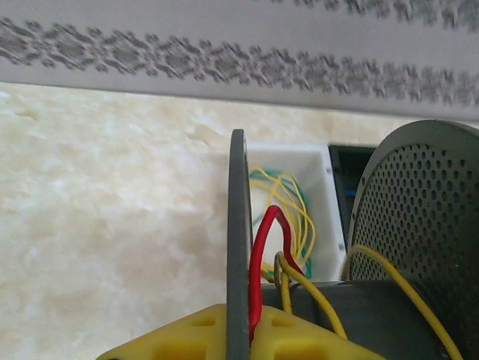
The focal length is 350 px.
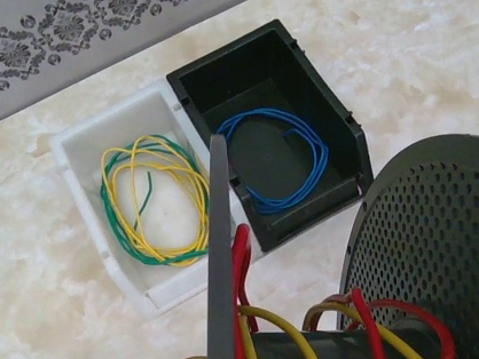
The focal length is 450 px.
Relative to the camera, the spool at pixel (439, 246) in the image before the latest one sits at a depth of 106 millimetres.
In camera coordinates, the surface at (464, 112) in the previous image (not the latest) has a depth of 578 millimetres.
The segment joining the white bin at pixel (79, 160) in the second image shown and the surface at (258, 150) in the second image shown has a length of 177 millimetres.
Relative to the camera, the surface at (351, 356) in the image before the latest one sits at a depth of 65 millimetres.
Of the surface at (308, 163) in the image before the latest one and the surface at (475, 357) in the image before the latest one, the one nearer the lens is the surface at (475, 357) in the image before the latest one.
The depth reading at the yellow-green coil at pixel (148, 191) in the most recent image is 455 millimetres.
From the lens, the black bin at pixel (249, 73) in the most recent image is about 474 millimetres away.
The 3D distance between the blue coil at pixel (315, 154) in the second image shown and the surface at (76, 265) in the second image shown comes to 260 millimetres.
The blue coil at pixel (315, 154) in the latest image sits 441 millimetres from the camera.
